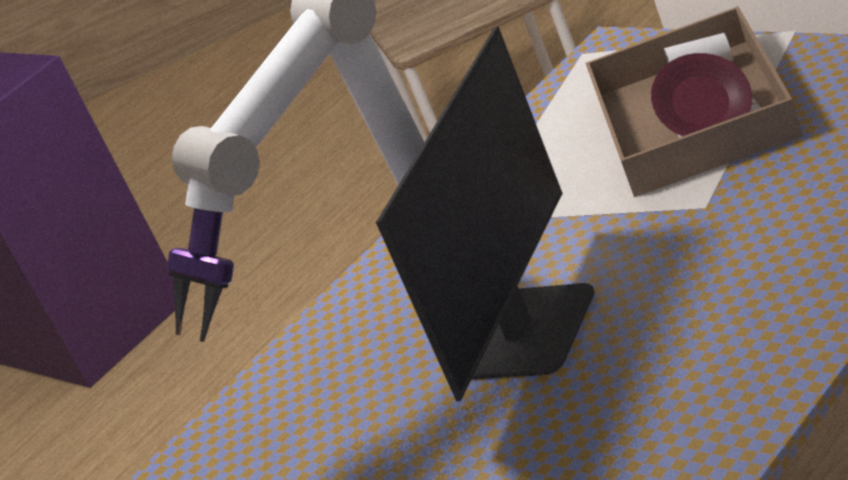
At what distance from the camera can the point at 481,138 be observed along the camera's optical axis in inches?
109.93

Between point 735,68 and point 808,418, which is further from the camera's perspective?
point 735,68

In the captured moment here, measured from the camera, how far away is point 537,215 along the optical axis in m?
2.944

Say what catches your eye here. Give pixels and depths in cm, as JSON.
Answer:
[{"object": "plate", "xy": [699, 92], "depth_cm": 320.6}]

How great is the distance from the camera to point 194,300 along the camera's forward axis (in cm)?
470.1

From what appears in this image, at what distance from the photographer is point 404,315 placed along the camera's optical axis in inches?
120.81

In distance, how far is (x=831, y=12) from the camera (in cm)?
357.5

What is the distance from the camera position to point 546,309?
9.553 feet

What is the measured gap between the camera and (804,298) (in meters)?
2.709

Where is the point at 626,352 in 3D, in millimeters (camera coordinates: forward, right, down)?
(2757, 304, 169)

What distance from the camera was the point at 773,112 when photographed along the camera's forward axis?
3.052 meters

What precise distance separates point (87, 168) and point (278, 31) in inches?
65.30

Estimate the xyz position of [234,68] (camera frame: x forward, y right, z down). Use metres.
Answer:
(5.865, -0.606, -0.548)

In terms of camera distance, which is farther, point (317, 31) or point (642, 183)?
point (642, 183)

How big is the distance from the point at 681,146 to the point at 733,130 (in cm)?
9.0

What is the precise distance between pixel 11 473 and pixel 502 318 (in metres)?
1.884

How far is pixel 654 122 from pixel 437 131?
73.9 cm

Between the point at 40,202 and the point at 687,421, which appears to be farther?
the point at 40,202
